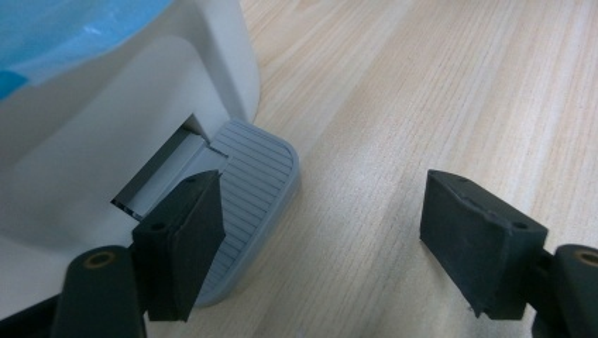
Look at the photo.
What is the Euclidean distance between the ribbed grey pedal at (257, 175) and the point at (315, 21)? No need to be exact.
0.12 m
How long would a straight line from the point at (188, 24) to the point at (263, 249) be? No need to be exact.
0.08 m
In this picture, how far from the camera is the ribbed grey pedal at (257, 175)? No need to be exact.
0.12 m
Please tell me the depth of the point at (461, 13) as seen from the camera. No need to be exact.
0.17 m
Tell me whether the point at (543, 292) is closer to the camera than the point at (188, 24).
Yes
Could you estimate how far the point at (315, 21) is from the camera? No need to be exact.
0.19 m
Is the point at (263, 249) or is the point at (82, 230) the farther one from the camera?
The point at (263, 249)
